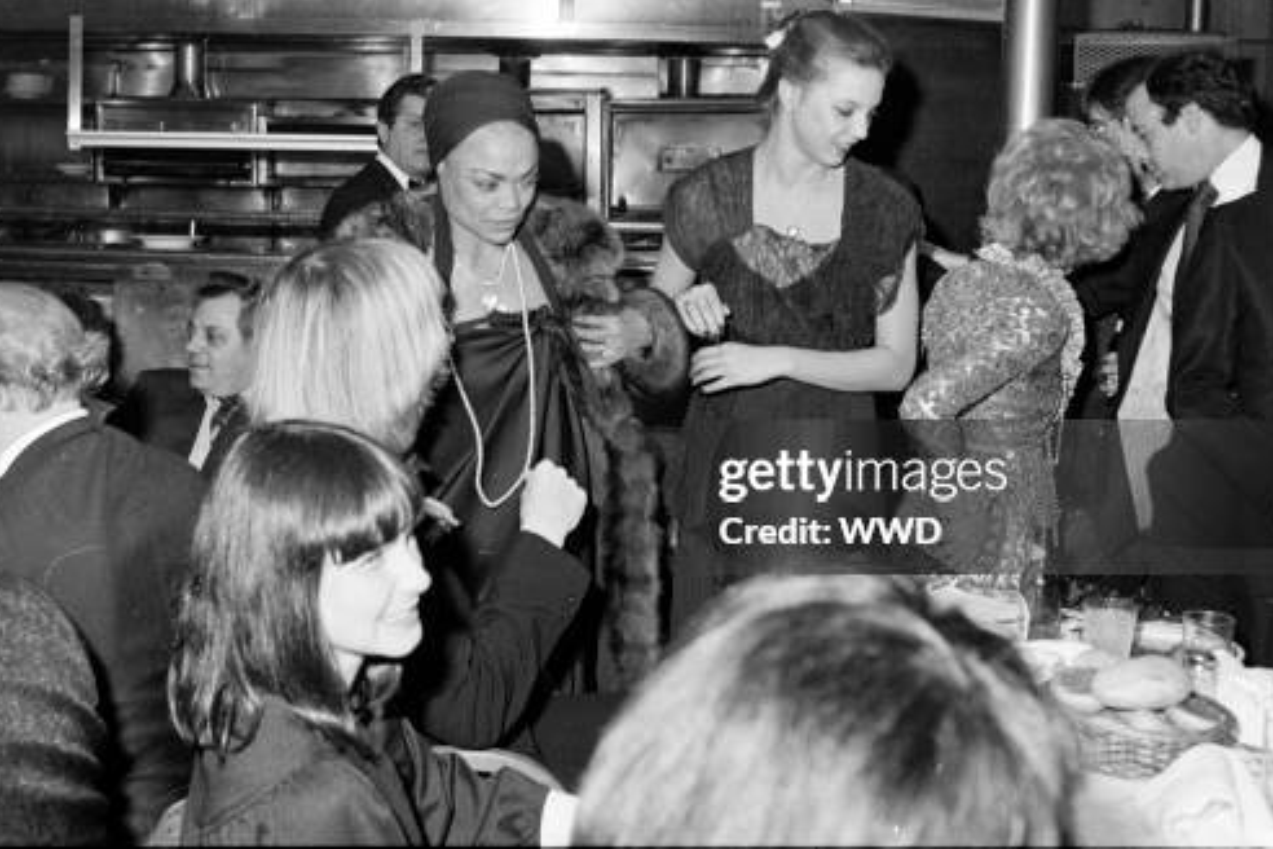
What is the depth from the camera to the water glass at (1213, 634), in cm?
245.9
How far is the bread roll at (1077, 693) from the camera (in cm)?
213.9
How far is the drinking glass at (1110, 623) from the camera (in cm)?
235.9
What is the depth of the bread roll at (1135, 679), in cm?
205.3
